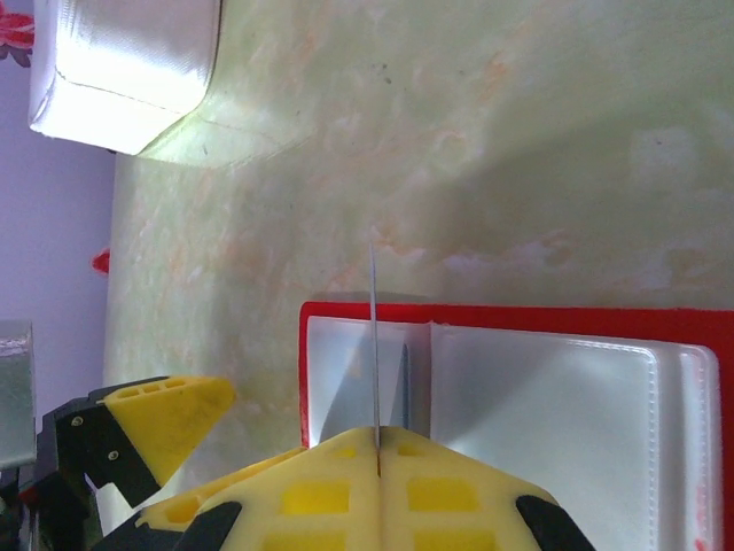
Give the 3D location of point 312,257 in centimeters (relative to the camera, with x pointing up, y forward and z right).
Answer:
(0.8, 20.5, -2.6)

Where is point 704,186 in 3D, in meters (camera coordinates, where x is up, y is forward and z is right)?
(0.019, 0.093, 0.071)

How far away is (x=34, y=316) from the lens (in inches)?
22.34

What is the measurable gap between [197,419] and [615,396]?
21.5 cm

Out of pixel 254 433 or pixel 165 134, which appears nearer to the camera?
pixel 254 433

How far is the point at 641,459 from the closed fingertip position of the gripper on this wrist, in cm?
5.6

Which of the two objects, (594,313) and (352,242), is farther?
(352,242)

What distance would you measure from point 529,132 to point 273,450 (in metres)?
0.183

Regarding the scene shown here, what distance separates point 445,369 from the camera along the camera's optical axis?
0.134 meters

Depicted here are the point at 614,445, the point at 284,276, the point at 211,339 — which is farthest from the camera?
the point at 211,339

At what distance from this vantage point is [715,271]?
0.091 meters

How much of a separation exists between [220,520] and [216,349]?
0.234m

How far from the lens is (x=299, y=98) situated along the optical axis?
223mm

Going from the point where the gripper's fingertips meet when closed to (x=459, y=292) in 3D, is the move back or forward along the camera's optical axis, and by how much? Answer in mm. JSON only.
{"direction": "forward", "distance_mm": 48}

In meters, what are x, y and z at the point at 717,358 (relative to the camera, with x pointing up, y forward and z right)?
(-0.016, 0.086, 0.068)

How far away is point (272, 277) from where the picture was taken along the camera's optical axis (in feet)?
0.762

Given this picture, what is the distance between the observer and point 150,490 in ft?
0.749

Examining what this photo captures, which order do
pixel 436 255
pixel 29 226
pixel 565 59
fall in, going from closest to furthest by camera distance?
pixel 565 59 → pixel 436 255 → pixel 29 226

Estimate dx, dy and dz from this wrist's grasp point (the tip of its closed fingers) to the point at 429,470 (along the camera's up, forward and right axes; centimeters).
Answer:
(0.5, -2.1, 0.8)

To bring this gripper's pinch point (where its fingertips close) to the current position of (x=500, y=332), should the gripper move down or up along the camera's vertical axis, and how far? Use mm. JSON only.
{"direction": "up", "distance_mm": 21}

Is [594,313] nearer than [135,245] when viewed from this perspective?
Yes

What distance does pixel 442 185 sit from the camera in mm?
149

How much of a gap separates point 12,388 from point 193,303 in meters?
0.181

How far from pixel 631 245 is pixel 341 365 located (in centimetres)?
10.5

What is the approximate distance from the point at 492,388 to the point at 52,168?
67.1cm

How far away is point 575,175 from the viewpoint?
0.377 feet

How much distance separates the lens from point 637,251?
0.103 m
